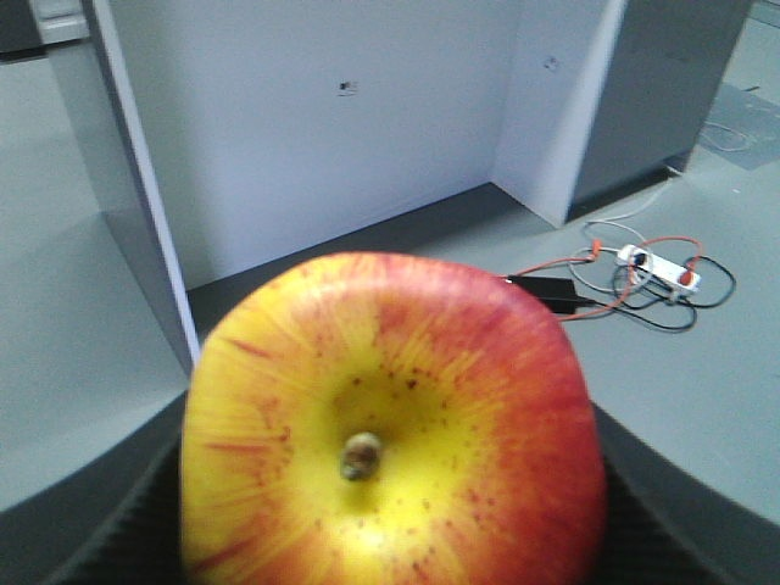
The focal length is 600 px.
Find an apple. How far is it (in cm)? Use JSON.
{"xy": [391, 427], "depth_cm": 8.9}
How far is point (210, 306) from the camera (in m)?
1.573
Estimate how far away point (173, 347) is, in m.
1.408
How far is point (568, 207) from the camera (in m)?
1.857
